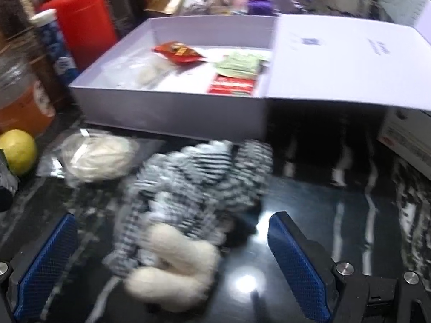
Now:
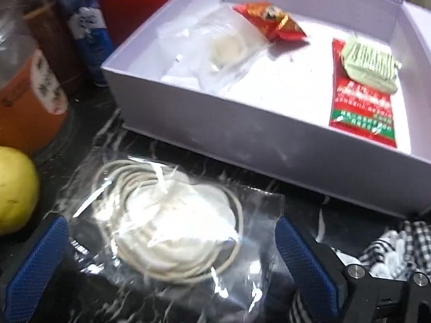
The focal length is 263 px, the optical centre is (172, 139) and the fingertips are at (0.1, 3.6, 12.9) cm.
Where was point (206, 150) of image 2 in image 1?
[125, 125]
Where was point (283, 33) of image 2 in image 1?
[181, 58]
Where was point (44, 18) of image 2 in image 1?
[40, 63]
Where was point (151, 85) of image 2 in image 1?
[93, 91]
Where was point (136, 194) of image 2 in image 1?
[85, 145]
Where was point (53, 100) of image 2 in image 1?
[46, 108]
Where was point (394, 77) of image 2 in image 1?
[253, 67]
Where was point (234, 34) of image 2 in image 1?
[150, 65]
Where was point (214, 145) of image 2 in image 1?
[127, 120]
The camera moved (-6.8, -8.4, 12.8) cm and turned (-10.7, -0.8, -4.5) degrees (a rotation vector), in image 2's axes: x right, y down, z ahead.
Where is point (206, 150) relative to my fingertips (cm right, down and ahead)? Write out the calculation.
Match in image 1: (125, 125)
Lens distortion: small
Corrected for the turn = (125, 125) rotated by (10.7, 0.8, 4.5) degrees = (131, 71)
Disparity in y = 71 - 150 = -79 px
Pixels from centre = 71 - 139 = -68 px
Depth = (focal length * move down - pixels from centre * move ahead) / disparity = (263 * (-8.4) - (-68) * 12.8) / (-79) = (-2209.2 - (-870.4)) / (-79) = -1338.8 / (-79) = 16.9 cm
Right of the camera = (x - centre x) * depth / focal length = (206 - 172) * 16.9 / 263 = 2.2 cm
Down from the camera = (y - centre y) * depth / focal length = (150 - 139) * 16.9 / 263 = 0.7 cm
From the fingertips = (right, down, depth) - fingertips = (2.2, 0.7, 16.9) - (0.1, 3.6, 12.9) = (2.1, -2.9, 4.0) cm
Between the fingers? no
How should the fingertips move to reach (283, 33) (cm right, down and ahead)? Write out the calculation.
Match in image 1: (181, 58)
Lens distortion: too large to triangulate
Estimated depth ≈ 20.4 cm
Right of the camera ≈ 9.8 cm
Down from the camera ≈ -9.3 cm
From the fingertips = (right, down, depth) - fingertips = (9.8, -9.3, 20.4) - (0.1, 3.6, 12.9) = (9.7, -12.9, 7.5) cm
Between the fingers? no
